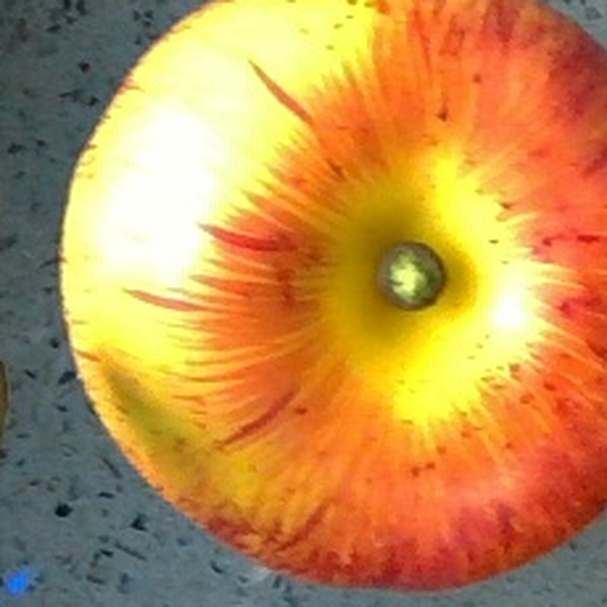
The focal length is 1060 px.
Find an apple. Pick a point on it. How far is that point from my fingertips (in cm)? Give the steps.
Where the fingertips would meet: at (419, 372), depth ≈ 10.2 cm
Apple: at (383, 270), depth ≈ 10.6 cm
Ahead = object depth − fingertip depth = 10.6 − 10.2 = 0.4 cm
Right of the fingertips ≈ -0.3 cm
Down from the fingertips ≈ -0.9 cm
Straight-line distance = √(ahead² + right² + down²) = √(0.4² + (-0.3)² + (-0.9)²) = 1.0 cm
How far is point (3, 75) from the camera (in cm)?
16.5
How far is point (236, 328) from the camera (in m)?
0.102
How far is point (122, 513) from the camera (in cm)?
16.1
